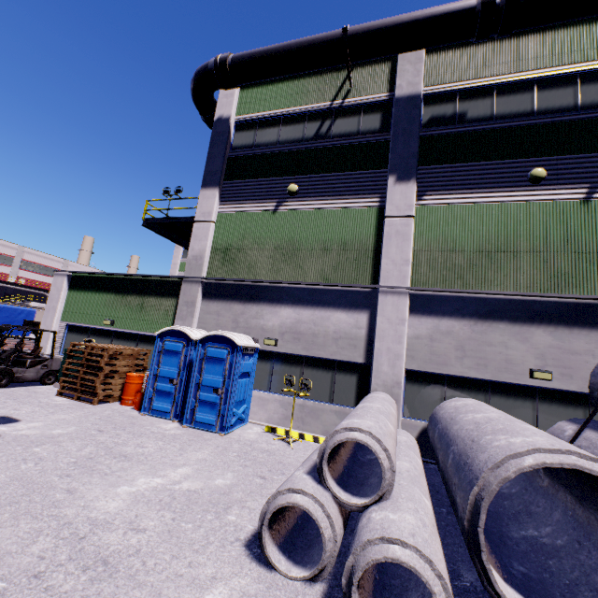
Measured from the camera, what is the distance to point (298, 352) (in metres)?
10.6

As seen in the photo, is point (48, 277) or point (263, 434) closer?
point (263, 434)

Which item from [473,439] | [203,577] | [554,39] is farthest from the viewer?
[554,39]

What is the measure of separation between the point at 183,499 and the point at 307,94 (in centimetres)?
1447

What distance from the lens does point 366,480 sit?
4598mm

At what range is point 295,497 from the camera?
3.80 metres

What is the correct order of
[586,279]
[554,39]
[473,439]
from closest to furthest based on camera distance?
[473,439] < [586,279] < [554,39]

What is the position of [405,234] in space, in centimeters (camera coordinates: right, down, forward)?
(356, -218, 1004)

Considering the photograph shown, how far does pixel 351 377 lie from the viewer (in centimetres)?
999

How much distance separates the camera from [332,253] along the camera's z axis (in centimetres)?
1094

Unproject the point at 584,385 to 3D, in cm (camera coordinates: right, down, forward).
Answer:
(761, 230, 797)

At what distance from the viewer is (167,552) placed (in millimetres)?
3783

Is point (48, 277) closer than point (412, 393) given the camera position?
No

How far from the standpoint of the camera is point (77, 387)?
1054 centimetres

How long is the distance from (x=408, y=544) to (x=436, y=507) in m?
3.72

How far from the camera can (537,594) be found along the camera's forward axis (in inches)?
149

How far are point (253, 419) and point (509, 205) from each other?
11.0 metres

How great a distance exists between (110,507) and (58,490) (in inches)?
42.6

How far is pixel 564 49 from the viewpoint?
981 centimetres

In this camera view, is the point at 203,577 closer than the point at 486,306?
Yes

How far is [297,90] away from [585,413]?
49.7 feet

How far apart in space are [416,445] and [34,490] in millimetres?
7611

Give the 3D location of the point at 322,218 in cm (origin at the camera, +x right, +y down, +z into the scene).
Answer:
(90, -307, 1134)
